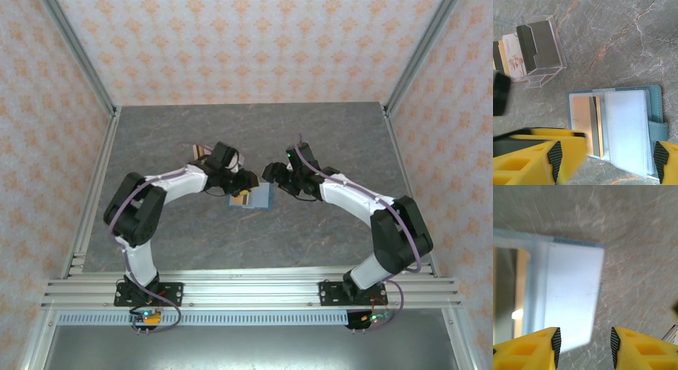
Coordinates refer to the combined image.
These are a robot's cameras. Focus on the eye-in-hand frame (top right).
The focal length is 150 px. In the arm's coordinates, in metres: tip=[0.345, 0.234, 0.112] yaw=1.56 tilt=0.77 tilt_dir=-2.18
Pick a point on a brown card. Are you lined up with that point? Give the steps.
Brown card: pixel (580, 119)
Going straight down, the gripper lands at: (656, 121)
Gap right in the image ≈ -0.116 m
Gap up in the image ≈ -0.015 m
Image right, in the arm's axes = (cos(yaw), sin(yaw)) = (cos(1.56), sin(1.56)) = (0.011, 1.000)
Image up, in the arm's axes = (-sin(yaw), cos(yaw)) = (-1.000, 0.011)
Move = gap right * image right + gap up * image up = -0.116 * (0.011, 1.000) + (-0.015) * (-1.000, 0.011) = (0.014, -0.116) m
Goal = tip + move = (0.345, 0.234) + (0.014, -0.116) = (0.359, 0.118) m
Length of the move = sqrt(0.014^2 + (-0.116)^2) = 0.117 m
Lined up (within 0.02 m)? 0.117 >= 0.02, so no
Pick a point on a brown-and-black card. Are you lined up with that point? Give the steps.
Brown-and-black card: pixel (494, 56)
Going straight down, the gripper lands at: (656, 121)
Gap right in the image ≈ -0.278 m
Gap up in the image ≈ 0.091 m
Image right, in the arm's axes = (cos(yaw), sin(yaw)) = (cos(1.56), sin(1.56)) = (0.011, 1.000)
Image up, in the arm's axes = (-sin(yaw), cos(yaw)) = (-1.000, 0.011)
Move = gap right * image right + gap up * image up = -0.278 * (0.011, 1.000) + 0.091 * (-1.000, 0.011) = (-0.094, -0.277) m
Goal = tip + move = (0.345, 0.234) + (-0.094, -0.277) = (0.251, -0.043) m
Length of the move = sqrt((-0.094)^2 + (-0.277)^2) = 0.293 m
Lined up (within 0.02 m)? 0.293 >= 0.02, so no
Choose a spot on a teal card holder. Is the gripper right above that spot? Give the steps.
Teal card holder: pixel (655, 100)
Going straight down, the gripper lands at: (656, 121)
Gap right in the image ≈ -0.004 m
Gap up in the image ≈ 0.021 m
Image right, in the arm's axes = (cos(yaw), sin(yaw)) = (cos(1.56), sin(1.56)) = (0.011, 1.000)
Image up, in the arm's axes = (-sin(yaw), cos(yaw)) = (-1.000, 0.011)
Move = gap right * image right + gap up * image up = -0.004 * (0.011, 1.000) + 0.021 * (-1.000, 0.011) = (-0.021, -0.004) m
Goal = tip + move = (0.345, 0.234) + (-0.021, -0.004) = (0.324, 0.230) m
Length of the move = sqrt((-0.021)^2 + (-0.004)^2) = 0.021 m
Lined up (within 0.02 m)? 0.021 >= 0.02, so no
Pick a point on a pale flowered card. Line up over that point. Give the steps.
Pale flowered card: pixel (513, 58)
Going straight down, the gripper lands at: (656, 121)
Gap right in the image ≈ -0.241 m
Gap up in the image ≈ 0.085 m
Image right, in the arm's axes = (cos(yaw), sin(yaw)) = (cos(1.56), sin(1.56)) = (0.011, 1.000)
Image up, in the arm's axes = (-sin(yaw), cos(yaw)) = (-1.000, 0.011)
Move = gap right * image right + gap up * image up = -0.241 * (0.011, 1.000) + 0.085 * (-1.000, 0.011) = (-0.088, -0.240) m
Goal = tip + move = (0.345, 0.234) + (-0.088, -0.240) = (0.257, -0.006) m
Length of the move = sqrt((-0.088)^2 + (-0.240)^2) = 0.256 m
Lined up before moving (within 0.02 m)? 0.256 >= 0.02, so no
